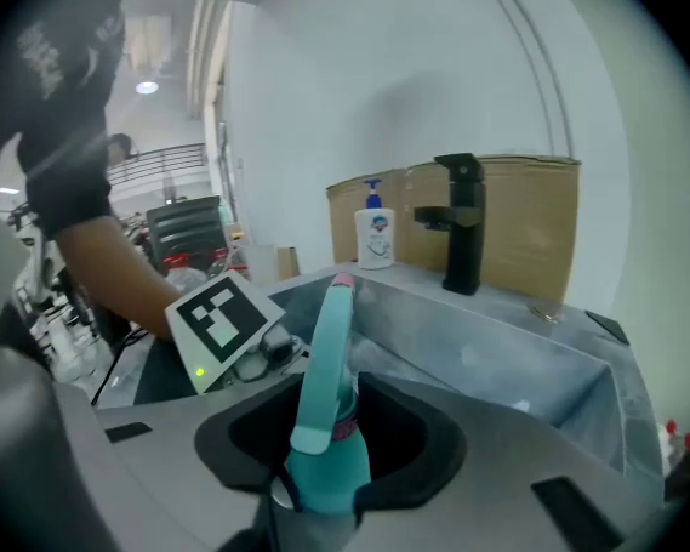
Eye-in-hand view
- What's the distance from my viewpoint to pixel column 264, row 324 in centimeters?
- 14.2 cm
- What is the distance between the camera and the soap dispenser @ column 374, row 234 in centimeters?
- 34.3 cm
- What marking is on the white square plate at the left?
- A blocky black and white square marker
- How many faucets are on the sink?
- One
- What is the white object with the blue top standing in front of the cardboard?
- It is a pump bottle of hand soap.
